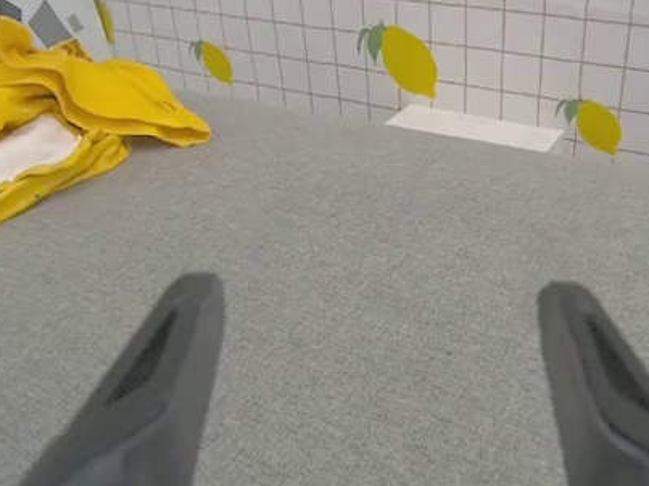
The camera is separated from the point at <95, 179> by 44.2 cm.
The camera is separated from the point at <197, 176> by 43.5 cm.
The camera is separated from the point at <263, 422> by 26.9 cm.
